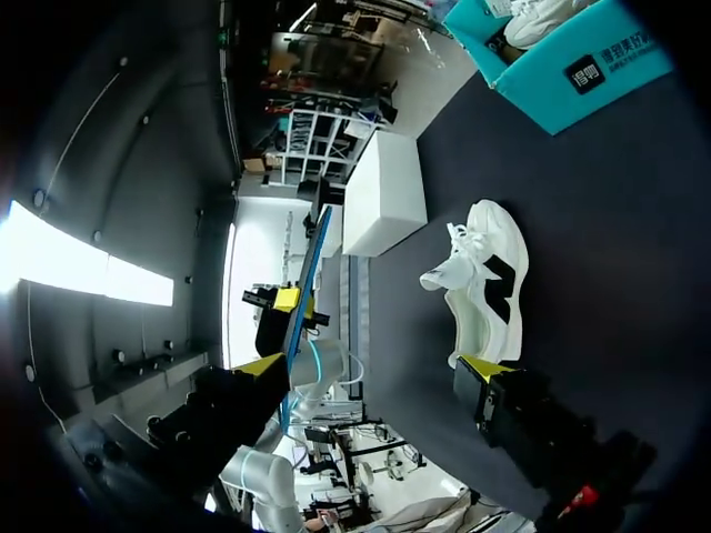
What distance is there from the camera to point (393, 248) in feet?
2.656

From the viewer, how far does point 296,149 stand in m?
3.473

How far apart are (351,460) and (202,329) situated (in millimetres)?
3993

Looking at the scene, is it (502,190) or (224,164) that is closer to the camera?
(502,190)

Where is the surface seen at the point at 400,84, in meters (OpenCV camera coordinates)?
(0.401, -2.666, 2.496)

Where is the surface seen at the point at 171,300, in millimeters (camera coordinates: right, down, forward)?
(-2174, 295, 1826)

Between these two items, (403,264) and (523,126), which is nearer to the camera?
(523,126)

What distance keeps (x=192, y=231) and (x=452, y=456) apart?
16.720 ft

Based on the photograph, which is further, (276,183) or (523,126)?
(276,183)

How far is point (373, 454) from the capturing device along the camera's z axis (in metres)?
2.706

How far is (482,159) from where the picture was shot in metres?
0.407

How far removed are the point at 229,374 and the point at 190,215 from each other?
4931 mm

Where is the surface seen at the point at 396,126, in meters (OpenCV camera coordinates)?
(0.315, -1.939, 2.628)

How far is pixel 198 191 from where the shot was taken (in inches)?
138.71

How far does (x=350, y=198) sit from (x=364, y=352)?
0.682 metres

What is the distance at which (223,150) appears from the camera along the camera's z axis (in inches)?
134.73

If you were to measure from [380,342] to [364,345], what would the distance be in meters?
0.194

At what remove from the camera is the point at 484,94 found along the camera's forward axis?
0.366 metres

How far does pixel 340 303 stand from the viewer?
1565mm

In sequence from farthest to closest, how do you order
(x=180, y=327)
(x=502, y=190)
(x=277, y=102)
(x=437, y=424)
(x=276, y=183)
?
(x=276, y=183)
(x=180, y=327)
(x=277, y=102)
(x=437, y=424)
(x=502, y=190)

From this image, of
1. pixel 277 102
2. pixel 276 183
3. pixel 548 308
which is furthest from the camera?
pixel 276 183

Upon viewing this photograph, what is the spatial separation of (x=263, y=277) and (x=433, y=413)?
14.686 ft

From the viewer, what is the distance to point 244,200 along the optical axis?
443.6 cm
